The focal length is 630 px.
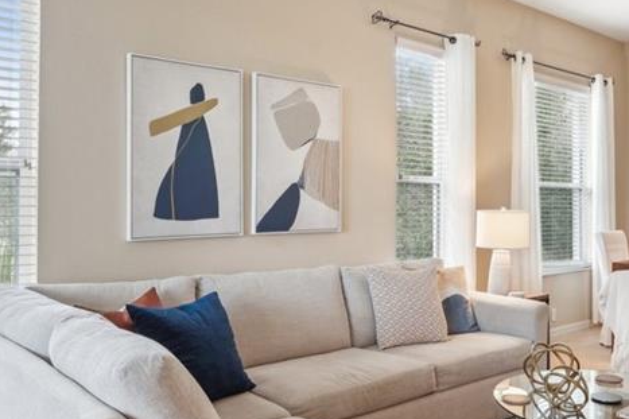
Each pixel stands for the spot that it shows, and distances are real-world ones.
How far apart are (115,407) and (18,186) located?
1.81 m

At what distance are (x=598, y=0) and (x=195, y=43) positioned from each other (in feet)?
11.7

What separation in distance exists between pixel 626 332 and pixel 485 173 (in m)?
1.83

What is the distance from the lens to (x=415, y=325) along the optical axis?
3403mm

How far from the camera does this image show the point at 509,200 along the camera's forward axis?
5.11 metres

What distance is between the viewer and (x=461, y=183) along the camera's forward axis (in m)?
4.60

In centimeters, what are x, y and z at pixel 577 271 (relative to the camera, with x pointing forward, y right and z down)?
(570, 250, 59)

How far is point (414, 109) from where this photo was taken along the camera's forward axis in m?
4.56

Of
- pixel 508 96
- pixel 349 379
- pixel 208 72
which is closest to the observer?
pixel 349 379

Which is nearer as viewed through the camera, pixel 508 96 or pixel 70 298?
pixel 70 298

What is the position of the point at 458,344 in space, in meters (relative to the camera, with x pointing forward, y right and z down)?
(3.37, 0.80, 0.74)

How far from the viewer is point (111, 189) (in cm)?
322

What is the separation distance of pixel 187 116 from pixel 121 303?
41.4 inches

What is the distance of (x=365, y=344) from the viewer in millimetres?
3482

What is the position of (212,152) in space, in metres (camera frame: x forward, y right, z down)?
(3.50, -0.53, -0.30)

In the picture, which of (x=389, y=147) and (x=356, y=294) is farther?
(x=389, y=147)

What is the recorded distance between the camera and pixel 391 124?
434 cm

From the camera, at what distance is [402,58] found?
4508mm

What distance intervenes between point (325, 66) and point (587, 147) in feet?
10.8

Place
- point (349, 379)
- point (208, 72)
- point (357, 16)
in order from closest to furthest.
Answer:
point (349, 379)
point (208, 72)
point (357, 16)

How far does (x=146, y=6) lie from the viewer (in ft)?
10.9

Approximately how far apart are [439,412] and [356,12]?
259 centimetres

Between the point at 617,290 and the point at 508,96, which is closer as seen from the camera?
the point at 617,290
